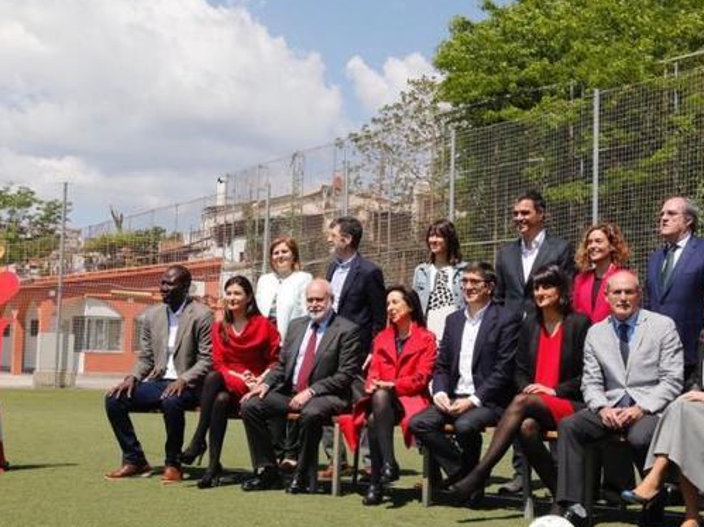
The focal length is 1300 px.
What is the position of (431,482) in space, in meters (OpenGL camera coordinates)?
(0.46, -1.28, -7.58)

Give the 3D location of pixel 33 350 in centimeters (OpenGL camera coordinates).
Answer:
(-1116, -304, -4584)

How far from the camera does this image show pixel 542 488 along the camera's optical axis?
8.57m

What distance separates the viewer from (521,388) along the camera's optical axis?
7.41 m

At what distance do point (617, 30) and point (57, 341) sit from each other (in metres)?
14.2

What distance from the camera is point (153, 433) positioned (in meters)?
13.5

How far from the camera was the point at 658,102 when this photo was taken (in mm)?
13419

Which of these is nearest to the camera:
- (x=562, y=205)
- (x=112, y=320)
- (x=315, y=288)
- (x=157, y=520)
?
(x=157, y=520)

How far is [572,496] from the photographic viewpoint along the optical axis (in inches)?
255

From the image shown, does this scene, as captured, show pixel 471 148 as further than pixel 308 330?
Yes

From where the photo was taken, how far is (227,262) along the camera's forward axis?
2309 centimetres

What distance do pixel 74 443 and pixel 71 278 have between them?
20390 mm

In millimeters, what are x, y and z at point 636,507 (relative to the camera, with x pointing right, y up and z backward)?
(1635, -1405, -7435)

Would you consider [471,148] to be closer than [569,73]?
Yes

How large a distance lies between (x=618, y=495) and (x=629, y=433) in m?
0.77

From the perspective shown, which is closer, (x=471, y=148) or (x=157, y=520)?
(x=157, y=520)

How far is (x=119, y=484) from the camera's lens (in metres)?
8.39

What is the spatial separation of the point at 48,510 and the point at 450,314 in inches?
101

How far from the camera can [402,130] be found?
17.5 m

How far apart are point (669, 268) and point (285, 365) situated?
2723 millimetres

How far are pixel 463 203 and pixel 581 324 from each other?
8566 mm

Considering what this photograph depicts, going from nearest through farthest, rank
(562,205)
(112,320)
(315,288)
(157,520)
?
(157,520)
(315,288)
(562,205)
(112,320)

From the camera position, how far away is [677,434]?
6271mm
